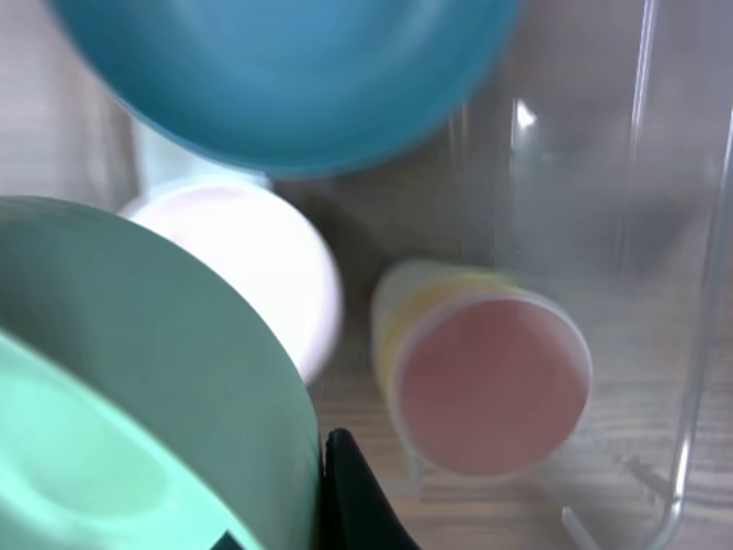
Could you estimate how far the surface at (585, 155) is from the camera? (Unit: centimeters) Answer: 30.7
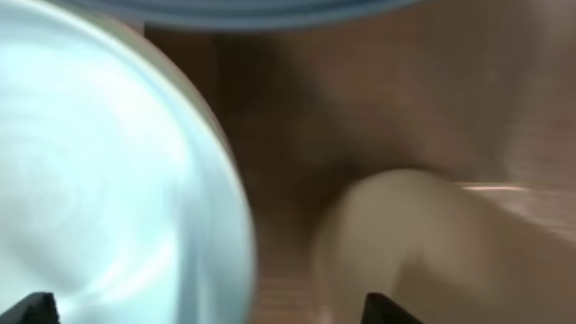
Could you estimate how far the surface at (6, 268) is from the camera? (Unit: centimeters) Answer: 15.3
